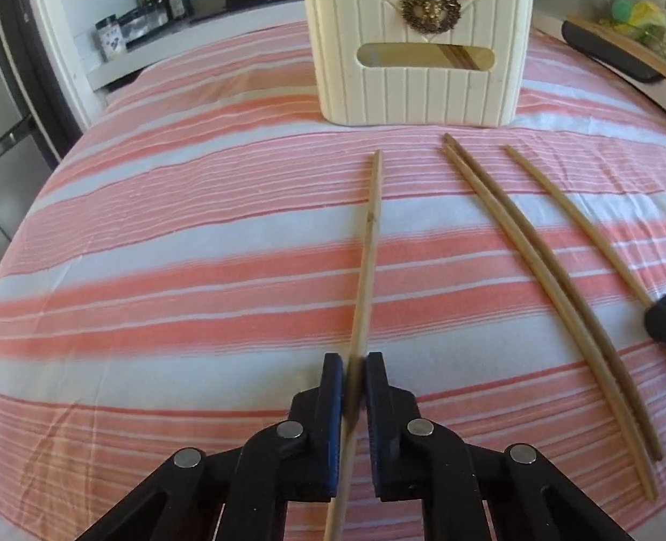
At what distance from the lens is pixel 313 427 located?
0.081 m

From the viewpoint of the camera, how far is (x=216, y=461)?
0.233 ft

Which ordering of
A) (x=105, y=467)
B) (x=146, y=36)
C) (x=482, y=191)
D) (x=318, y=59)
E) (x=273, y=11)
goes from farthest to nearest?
(x=146, y=36) → (x=273, y=11) → (x=318, y=59) → (x=482, y=191) → (x=105, y=467)

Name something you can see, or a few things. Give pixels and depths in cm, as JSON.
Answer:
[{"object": "cream holder box", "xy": [417, 84], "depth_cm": 20.3}, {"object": "pink-and-white striped cloth", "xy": [164, 257], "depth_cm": 17.4}]

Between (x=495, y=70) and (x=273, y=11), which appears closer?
(x=495, y=70)

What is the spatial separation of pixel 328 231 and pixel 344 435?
0.330ft

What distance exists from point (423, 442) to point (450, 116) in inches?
8.92

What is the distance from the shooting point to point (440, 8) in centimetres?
15.2

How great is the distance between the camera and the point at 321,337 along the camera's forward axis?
5.29 inches

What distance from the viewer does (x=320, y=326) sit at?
138 mm

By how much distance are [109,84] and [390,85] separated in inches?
28.40

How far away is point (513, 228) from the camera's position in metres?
0.154

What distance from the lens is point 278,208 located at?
18.5 cm

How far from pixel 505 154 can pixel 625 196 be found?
101mm

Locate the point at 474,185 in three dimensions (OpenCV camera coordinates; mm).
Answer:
(82, -50, 177)

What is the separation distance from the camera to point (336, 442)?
76 mm

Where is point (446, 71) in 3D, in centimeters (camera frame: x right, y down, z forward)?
(7.6, -13.9, 19.1)

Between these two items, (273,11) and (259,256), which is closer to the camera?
(259,256)
